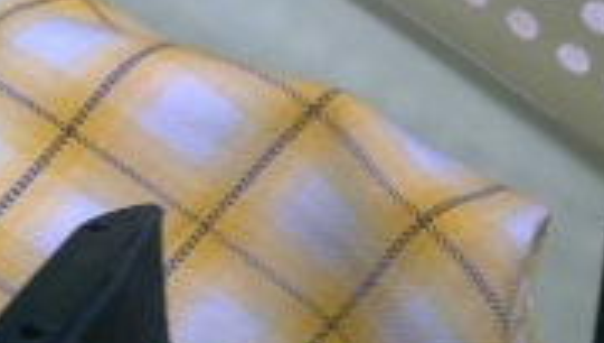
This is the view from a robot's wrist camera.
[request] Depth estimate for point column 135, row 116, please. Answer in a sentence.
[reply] The depth is 5.2 inches.
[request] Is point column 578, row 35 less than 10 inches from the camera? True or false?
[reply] True
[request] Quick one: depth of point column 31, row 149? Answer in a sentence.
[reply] It's about 5.2 inches away.
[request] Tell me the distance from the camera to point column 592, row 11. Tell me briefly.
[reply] 6.4 inches from the camera.
